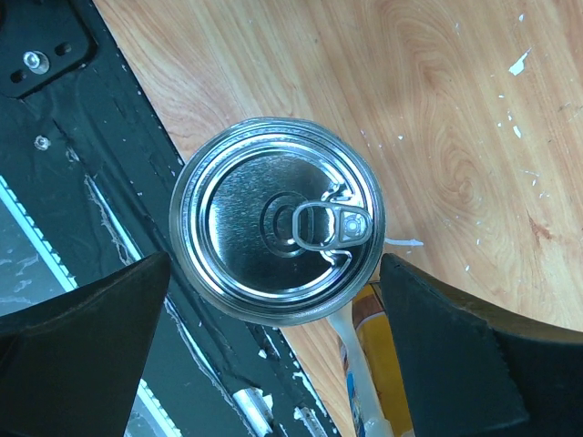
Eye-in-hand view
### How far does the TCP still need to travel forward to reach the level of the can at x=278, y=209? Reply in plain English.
Along the gripper's pointing direction, the can at x=278, y=209 lies ahead of the fingertips by 13 millimetres.

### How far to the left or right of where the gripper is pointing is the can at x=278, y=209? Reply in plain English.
I need to move sideways to line up with the can at x=278, y=209, and the move is 2 millimetres right.

